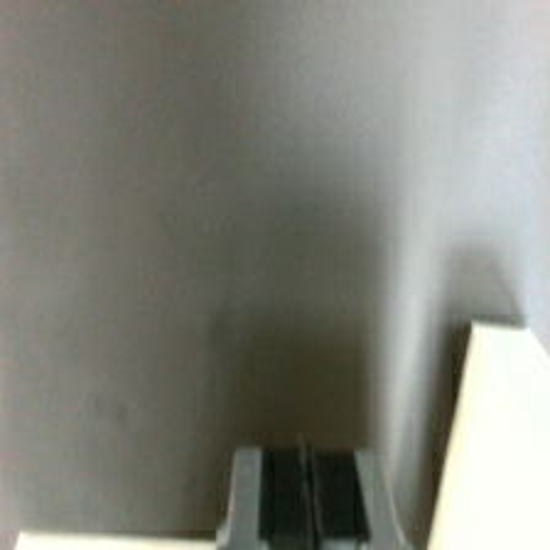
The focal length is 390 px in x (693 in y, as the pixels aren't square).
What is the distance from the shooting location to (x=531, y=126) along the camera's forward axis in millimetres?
118

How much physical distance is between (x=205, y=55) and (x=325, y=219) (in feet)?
0.15

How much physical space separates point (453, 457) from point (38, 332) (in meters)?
0.15

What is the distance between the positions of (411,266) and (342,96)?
40 mm

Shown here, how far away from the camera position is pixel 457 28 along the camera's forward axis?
0.360 ft

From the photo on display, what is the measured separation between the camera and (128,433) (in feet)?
0.47

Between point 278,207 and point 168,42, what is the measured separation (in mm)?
42

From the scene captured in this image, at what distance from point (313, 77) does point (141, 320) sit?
2.83 inches

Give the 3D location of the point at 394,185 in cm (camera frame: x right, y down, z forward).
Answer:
(3.6, -1.5, 12.1)

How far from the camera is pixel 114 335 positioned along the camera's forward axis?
132 mm

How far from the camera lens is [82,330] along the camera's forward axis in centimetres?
13.1

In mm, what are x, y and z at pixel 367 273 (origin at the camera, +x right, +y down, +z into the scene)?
(29, 1, 128)

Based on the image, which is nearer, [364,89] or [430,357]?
[364,89]

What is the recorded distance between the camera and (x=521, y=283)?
0.13 meters

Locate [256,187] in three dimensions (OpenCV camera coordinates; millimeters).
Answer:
(-7, -14, 120)

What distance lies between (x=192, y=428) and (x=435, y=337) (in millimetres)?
89

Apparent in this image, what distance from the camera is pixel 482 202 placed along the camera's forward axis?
0.12 metres

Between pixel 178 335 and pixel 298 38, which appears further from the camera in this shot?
pixel 178 335

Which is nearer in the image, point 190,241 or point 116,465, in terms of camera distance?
point 190,241

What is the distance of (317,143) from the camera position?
0.384ft

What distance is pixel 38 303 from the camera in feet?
0.42
